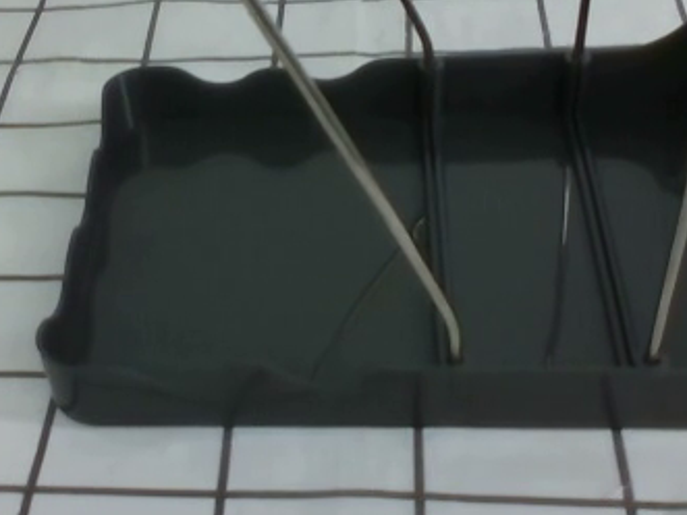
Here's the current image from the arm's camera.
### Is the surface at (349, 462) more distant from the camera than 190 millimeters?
yes

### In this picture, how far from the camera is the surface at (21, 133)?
Somewhere near 430 millimeters.

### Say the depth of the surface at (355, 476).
Its depth is about 317 millimeters.

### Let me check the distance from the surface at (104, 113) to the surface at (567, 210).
approx 151 millimeters

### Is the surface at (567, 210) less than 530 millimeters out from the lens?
yes

